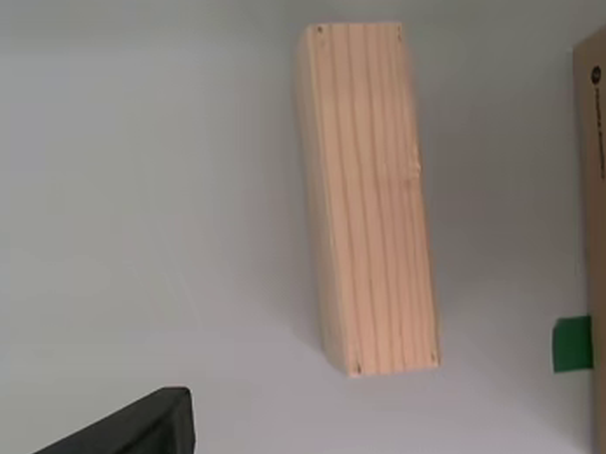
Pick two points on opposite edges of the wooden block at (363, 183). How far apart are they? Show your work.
Actual size ~ 12.3 cm
Edges: (348, 25), (383, 373)
Size in the image = sqrt((383 - 348)**2 + (373 - 25)**2) = 350 px
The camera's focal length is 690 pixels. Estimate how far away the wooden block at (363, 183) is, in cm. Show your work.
Depth = focal length * actual size / size in the image = 690 * 12.3 / 350 = 24.2 cm
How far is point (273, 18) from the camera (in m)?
0.294
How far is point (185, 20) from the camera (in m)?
0.288
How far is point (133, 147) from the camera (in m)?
0.287
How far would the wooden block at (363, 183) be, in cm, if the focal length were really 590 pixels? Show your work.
Depth = focal length * actual size / size in the image = 590 * 12.3 / 350 = 20.7 cm
